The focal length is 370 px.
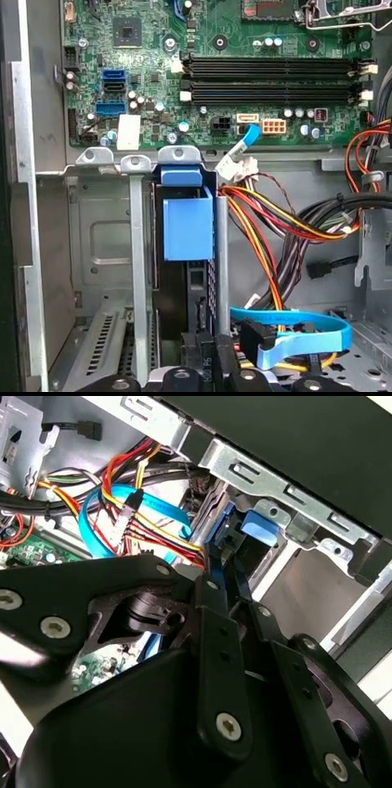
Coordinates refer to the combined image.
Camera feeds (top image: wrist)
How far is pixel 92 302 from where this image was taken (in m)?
0.30

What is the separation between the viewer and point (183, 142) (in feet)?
0.95

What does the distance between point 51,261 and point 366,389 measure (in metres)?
0.21

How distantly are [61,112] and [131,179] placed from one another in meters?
0.15

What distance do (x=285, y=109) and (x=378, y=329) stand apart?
0.19 meters

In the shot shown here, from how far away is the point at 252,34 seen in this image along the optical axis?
291 mm

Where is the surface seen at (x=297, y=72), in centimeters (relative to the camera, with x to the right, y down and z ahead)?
(7.9, -9.7, 29.1)

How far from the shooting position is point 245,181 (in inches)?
11.55

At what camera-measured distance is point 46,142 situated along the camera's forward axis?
0.23 meters

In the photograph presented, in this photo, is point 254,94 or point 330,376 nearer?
point 330,376

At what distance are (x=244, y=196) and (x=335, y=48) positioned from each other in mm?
153

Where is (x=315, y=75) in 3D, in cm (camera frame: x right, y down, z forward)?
(9.3, -9.4, 29.2)

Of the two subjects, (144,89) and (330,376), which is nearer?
(330,376)

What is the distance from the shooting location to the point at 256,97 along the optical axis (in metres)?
0.29

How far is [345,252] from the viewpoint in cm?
32.3

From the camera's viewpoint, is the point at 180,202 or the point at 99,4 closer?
the point at 180,202

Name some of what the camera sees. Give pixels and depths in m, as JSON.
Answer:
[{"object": "disk", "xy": [198, 295], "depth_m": 0.161}]

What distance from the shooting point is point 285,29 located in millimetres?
293
